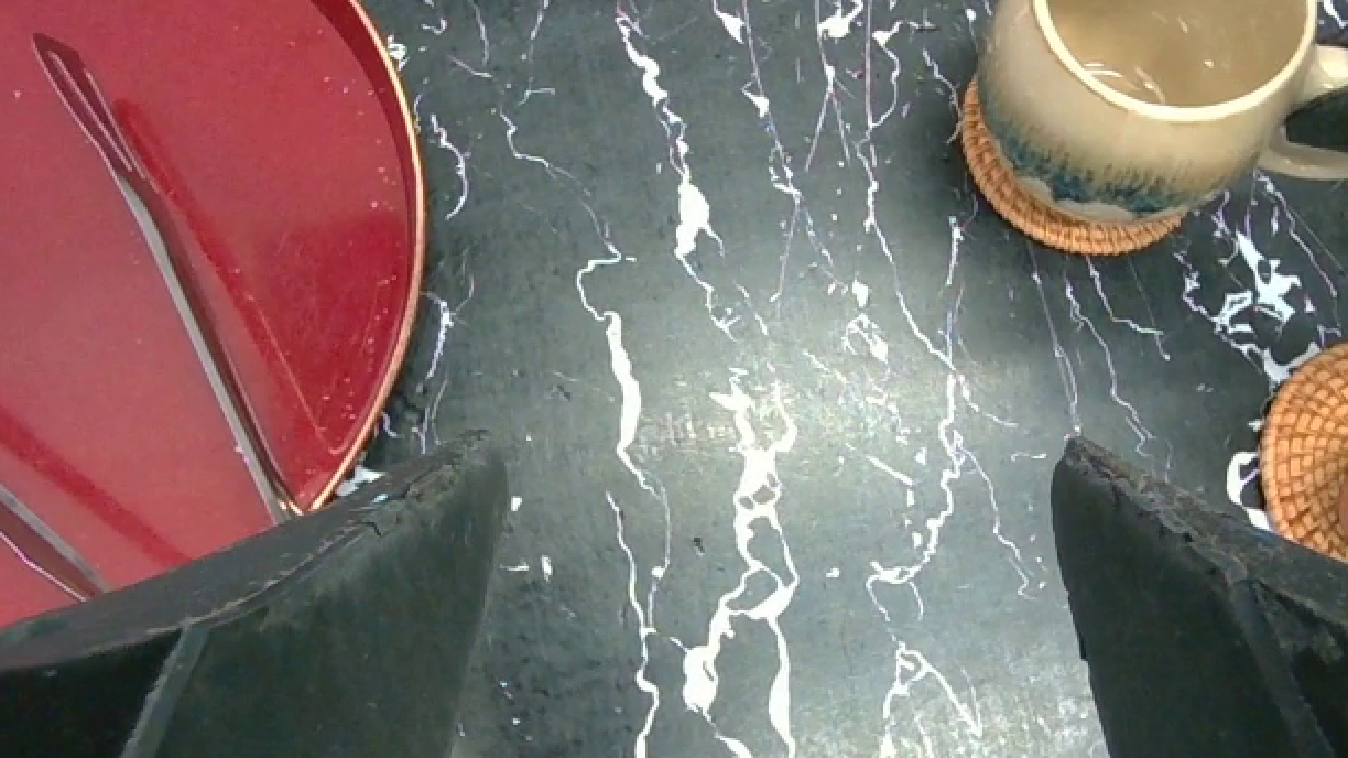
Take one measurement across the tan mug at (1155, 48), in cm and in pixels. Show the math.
Physical span ≈ 10.2 cm
Edges: (978, 85), (1313, 16)
Span in the image = √((1313 - 978)² + (85 - 16)²) = 342 px
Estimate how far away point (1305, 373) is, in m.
0.37
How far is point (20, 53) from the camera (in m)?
0.33
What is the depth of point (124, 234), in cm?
32.0
